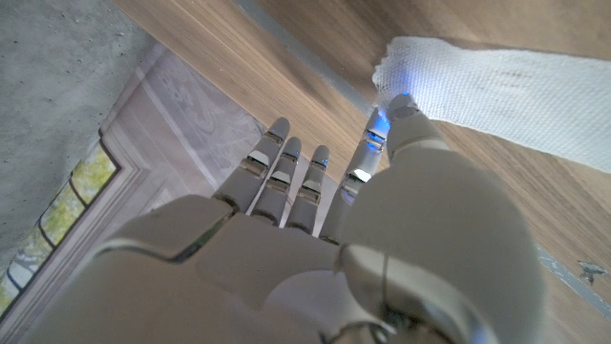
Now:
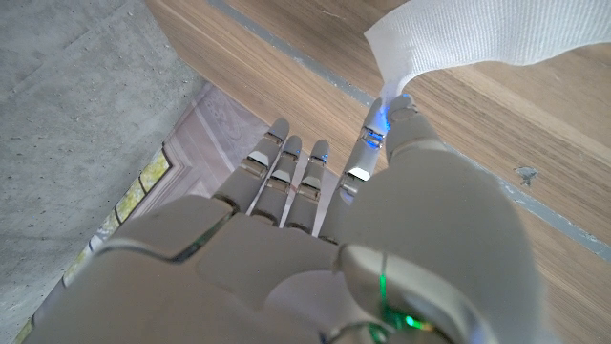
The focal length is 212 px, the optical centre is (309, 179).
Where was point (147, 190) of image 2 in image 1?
[87, 202]
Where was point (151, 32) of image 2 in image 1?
out of view
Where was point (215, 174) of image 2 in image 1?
[184, 179]
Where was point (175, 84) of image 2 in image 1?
[104, 38]
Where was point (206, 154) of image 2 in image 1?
[169, 152]
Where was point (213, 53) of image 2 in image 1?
[170, 16]
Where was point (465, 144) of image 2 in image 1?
[532, 228]
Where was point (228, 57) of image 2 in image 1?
[199, 30]
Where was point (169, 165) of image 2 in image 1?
[116, 167]
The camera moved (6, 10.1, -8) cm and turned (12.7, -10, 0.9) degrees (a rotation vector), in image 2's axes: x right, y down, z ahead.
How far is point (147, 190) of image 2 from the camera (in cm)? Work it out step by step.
In image 1: (87, 202)
Lens distortion: small
With the camera's turn undone = (87, 202) rotated by (-12.7, 10, -0.9) degrees = (146, 247)
Disparity in y = 247 - 190 = 57 px
Pixels from centre = 247 - 179 = 68 px
Depth = (focal length * move down - pixels from centre * move ahead) / disparity = (212 * 10.1 - 68 * (-8)) / 57 = (2141.2 - (-544)) / 57 = 2685.2 / 57 = 47.1 cm
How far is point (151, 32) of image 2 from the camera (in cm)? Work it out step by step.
In image 1: out of view, so can't triangulate
Depth ~ 45.8 cm
